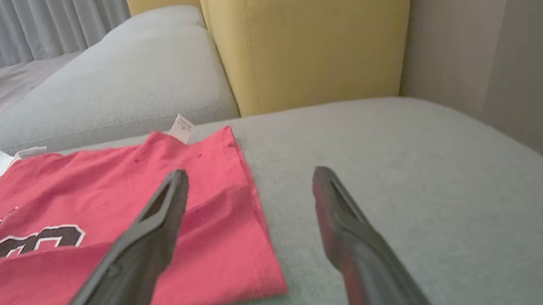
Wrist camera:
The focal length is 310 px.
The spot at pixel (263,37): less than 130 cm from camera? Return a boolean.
True
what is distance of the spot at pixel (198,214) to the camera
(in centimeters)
23.7 cm
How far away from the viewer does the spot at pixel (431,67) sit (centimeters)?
54.8 cm
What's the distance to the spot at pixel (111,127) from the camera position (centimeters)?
56.7 cm
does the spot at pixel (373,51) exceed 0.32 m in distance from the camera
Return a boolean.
True
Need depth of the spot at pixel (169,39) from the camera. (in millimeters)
1091 mm
